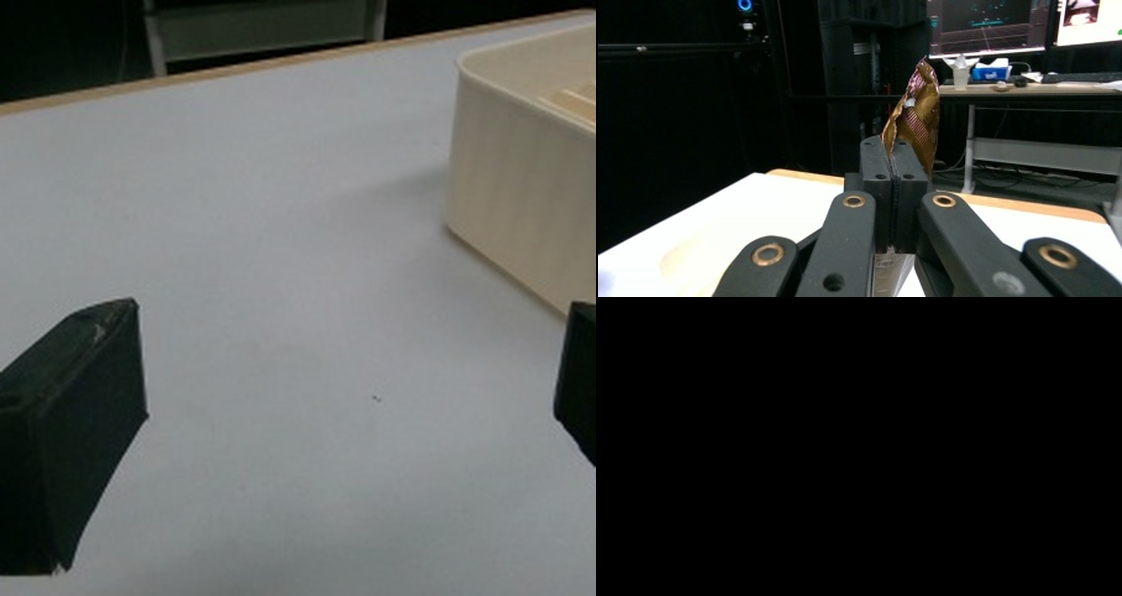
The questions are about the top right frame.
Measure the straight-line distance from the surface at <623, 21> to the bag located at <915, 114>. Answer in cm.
144.9 cm
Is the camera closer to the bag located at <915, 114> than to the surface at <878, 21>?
yes
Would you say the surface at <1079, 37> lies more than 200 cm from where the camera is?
no
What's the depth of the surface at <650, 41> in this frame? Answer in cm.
115.8 cm
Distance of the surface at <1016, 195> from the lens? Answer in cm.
171.0 cm
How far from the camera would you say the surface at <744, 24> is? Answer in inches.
55.7 in
